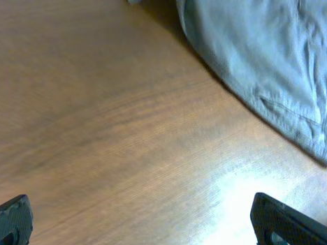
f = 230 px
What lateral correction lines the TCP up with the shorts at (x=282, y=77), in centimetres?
I'd say 23.8 centimetres to the right.
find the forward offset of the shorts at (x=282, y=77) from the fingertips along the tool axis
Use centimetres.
Looks like 31.5 centimetres.
